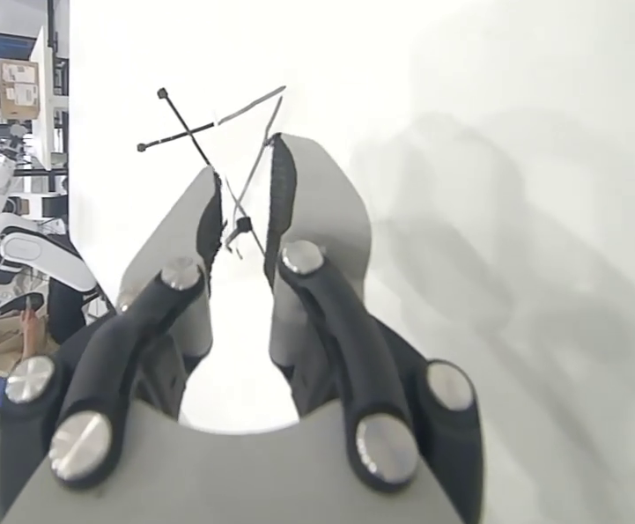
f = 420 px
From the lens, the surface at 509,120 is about 4 in away.
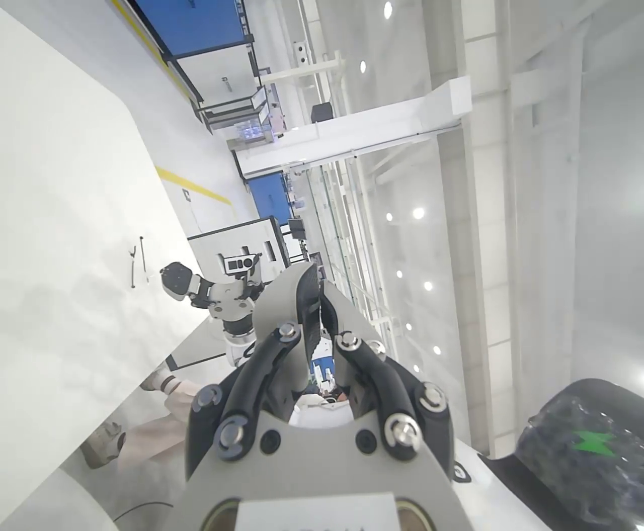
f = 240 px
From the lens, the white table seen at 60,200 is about 13 in away.
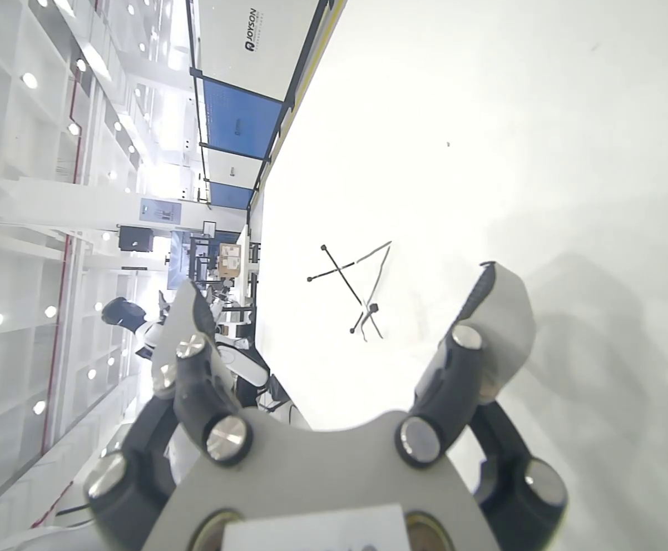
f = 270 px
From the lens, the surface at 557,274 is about 4 in away.
